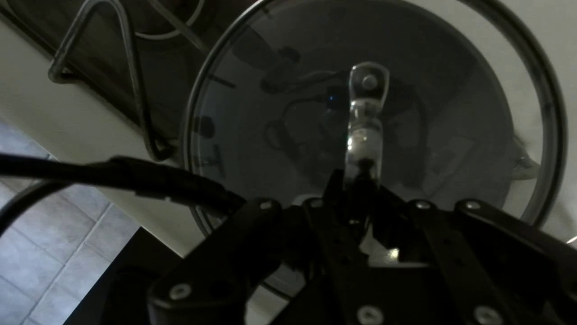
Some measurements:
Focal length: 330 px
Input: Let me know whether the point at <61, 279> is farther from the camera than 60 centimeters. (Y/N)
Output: Y.
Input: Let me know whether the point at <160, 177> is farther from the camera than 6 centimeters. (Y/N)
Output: Y.
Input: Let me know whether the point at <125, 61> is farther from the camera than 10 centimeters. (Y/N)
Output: Y.
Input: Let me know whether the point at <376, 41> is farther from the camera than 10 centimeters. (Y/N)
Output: Y.
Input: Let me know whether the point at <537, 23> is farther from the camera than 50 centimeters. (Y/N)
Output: N.
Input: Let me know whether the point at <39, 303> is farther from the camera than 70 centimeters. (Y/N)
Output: Y.
